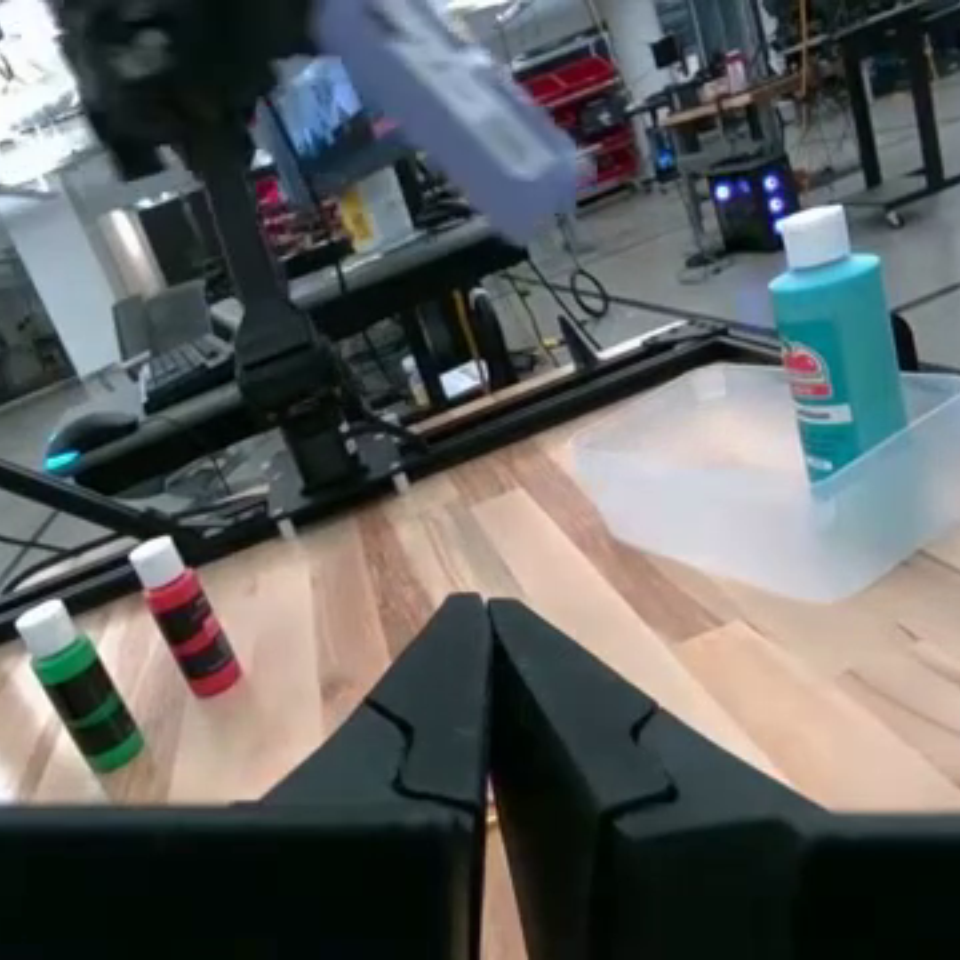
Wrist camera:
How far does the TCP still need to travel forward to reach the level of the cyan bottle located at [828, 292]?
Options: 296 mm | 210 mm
296 mm
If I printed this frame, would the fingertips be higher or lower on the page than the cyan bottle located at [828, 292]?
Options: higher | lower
lower
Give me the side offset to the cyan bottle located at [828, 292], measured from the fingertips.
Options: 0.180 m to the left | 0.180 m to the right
0.180 m to the right
